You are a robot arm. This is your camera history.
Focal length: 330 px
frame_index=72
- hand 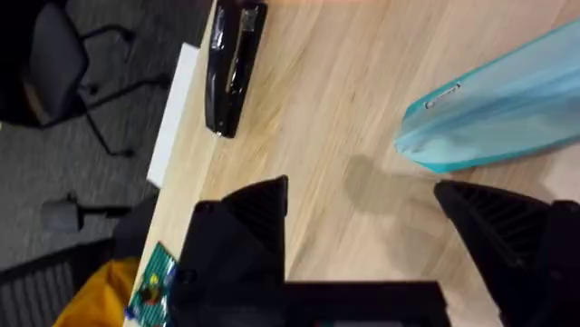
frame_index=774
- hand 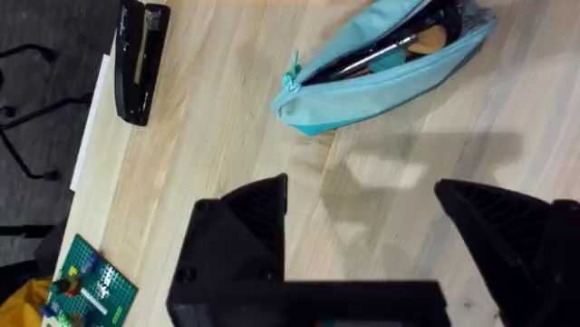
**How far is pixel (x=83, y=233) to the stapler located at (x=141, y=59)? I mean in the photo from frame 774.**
12.5 in

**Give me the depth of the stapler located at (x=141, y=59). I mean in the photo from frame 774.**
19.4 in

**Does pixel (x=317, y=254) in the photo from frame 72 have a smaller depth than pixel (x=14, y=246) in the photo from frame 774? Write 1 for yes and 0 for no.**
1

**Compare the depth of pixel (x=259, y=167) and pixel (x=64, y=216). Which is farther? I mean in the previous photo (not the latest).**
pixel (x=64, y=216)

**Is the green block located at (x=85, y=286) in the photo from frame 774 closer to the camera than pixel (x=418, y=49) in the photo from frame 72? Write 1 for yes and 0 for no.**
0

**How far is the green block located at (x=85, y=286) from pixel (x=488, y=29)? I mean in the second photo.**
26.8 in

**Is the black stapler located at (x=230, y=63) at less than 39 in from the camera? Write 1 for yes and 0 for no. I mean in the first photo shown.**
1

